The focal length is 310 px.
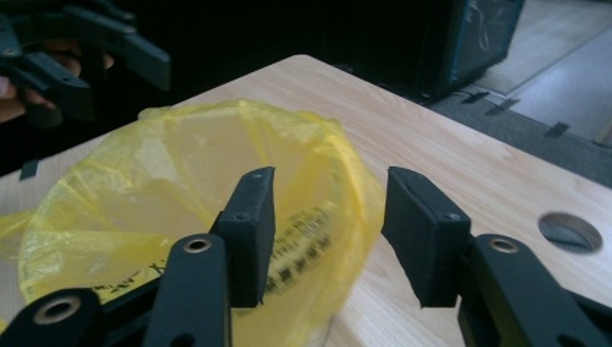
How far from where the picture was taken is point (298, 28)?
1.34m

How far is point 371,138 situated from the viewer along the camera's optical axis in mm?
436

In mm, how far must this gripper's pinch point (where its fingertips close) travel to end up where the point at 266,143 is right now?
106

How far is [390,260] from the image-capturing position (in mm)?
298

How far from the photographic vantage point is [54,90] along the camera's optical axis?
168mm

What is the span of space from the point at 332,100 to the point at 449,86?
1.27 metres

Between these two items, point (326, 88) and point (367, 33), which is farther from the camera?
point (367, 33)

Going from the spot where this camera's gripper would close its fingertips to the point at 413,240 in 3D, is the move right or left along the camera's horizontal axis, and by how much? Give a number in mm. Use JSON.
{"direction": "right", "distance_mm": 19}

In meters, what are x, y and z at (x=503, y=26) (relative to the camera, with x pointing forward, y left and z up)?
(1.575, -1.001, 0.740)

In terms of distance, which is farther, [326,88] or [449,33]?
[449,33]

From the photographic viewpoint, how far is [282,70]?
62.3 centimetres

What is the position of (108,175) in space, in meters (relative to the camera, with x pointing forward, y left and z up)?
(0.195, 0.123, -0.002)

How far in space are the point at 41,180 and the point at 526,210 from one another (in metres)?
0.62

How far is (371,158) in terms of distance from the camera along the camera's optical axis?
0.41 metres

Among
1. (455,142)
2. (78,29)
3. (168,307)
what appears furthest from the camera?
(455,142)

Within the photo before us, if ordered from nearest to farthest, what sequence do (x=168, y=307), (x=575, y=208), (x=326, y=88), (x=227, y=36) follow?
1. (x=168, y=307)
2. (x=575, y=208)
3. (x=326, y=88)
4. (x=227, y=36)

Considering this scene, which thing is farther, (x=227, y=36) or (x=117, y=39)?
(x=227, y=36)

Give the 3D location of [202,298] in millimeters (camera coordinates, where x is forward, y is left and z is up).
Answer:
(52, 17, -21)

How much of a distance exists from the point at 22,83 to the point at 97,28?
7.0cm

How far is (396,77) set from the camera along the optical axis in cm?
155.0

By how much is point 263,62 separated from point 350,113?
0.91m

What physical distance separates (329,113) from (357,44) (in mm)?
1218

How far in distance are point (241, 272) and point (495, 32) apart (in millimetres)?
1922

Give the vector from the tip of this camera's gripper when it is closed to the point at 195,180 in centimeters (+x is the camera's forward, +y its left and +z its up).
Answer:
(10.1, 8.3, 0.2)

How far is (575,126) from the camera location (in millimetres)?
1373

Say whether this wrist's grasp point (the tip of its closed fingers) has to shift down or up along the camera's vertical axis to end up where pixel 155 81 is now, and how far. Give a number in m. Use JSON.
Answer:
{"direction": "up", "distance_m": 0.072}

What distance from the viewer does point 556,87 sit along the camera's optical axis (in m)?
1.61
